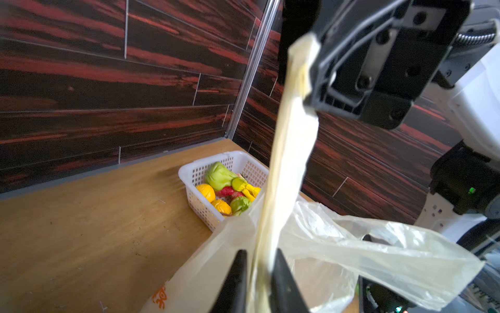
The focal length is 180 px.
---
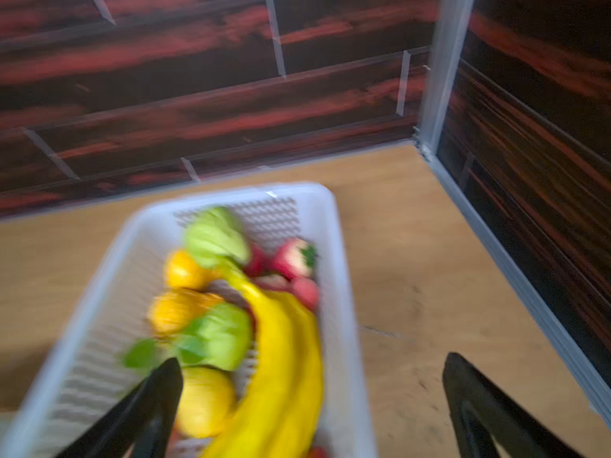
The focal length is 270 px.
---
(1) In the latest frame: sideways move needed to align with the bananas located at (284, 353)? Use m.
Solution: Should be 0.021m to the left.
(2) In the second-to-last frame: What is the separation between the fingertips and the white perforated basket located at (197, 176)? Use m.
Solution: Roughly 0.416m.
